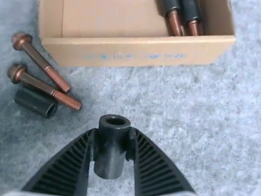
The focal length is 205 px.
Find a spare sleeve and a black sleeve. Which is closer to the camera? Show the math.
Spare sleeve: pixel (36, 102), depth ≈ 18.4 cm
Black sleeve: pixel (111, 148), depth ≈ 11.8 cm
Compare the depths: 11.8 < 18.4
Closer: black sleeve
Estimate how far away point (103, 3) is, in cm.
22.0
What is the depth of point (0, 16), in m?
0.218
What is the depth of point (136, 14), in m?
0.218
